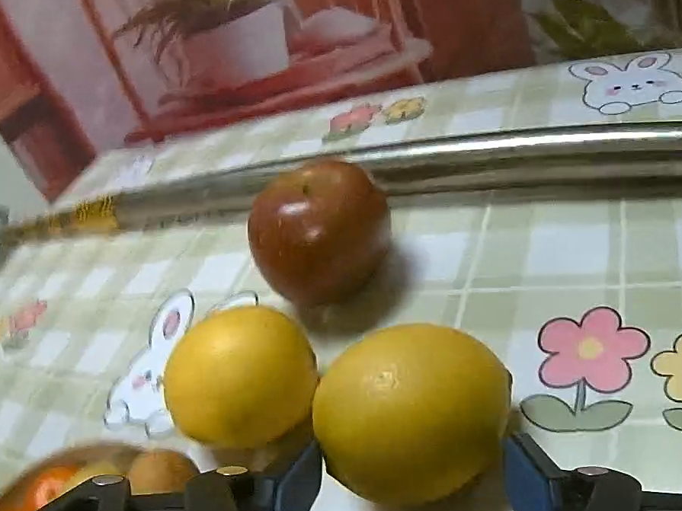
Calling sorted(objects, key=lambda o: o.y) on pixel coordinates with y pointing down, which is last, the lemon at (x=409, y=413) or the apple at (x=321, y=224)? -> The lemon.
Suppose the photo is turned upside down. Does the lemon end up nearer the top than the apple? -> Yes.
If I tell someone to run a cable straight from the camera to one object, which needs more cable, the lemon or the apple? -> The apple.
